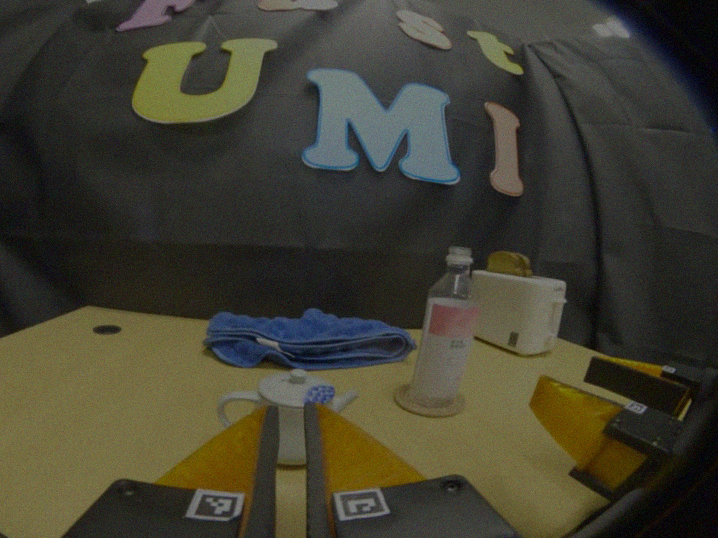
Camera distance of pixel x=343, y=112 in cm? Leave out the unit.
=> 64.8
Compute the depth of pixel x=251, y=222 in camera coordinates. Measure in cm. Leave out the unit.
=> 61.1
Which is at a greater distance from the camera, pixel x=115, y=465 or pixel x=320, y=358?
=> pixel x=320, y=358
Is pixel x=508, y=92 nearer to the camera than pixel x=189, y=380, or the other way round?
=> pixel x=189, y=380
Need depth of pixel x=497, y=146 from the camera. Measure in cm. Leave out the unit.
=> 76.0
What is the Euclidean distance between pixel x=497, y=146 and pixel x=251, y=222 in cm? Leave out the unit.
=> 71.4
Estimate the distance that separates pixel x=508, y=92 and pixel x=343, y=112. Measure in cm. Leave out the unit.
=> 63.4
